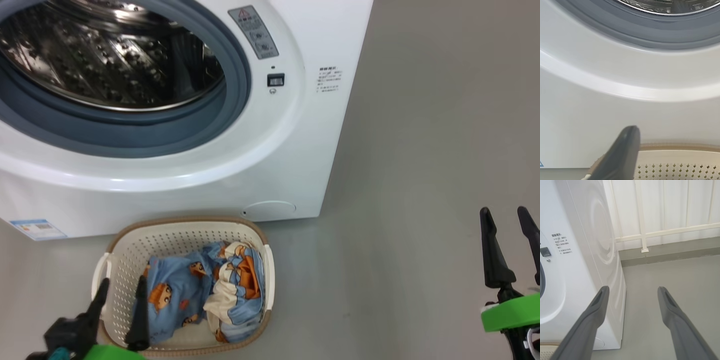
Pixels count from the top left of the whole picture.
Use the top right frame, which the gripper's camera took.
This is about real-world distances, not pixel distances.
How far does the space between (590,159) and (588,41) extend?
0.25 m

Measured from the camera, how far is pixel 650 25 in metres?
0.31

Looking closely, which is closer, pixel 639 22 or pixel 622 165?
pixel 622 165

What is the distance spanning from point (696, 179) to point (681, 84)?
0.21 meters

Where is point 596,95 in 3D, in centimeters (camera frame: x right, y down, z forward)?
(-4.5, 0.9, 36.4)

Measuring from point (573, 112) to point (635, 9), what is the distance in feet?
0.59

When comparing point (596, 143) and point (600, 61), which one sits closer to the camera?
point (600, 61)

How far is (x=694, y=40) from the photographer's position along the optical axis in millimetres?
308

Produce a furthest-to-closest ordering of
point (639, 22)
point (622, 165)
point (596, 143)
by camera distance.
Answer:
1. point (596, 143)
2. point (639, 22)
3. point (622, 165)

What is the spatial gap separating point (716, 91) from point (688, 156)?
0.13m

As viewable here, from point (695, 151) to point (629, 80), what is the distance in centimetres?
16.4

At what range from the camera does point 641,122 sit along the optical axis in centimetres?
39.6

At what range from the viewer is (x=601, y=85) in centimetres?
36.0

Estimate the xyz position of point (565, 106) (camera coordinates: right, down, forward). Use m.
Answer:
(-0.091, 0.026, 0.385)

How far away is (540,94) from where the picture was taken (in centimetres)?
37.2

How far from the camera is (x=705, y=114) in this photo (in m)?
0.37

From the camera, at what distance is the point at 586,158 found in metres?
0.48

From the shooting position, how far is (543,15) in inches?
12.35

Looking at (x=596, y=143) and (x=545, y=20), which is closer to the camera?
(x=545, y=20)

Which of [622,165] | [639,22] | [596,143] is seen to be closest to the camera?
[622,165]

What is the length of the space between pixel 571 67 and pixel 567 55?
0.66 inches

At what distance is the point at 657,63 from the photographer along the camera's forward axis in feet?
1.12

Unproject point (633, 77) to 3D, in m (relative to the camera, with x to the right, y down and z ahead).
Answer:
(0.006, -0.017, 0.359)
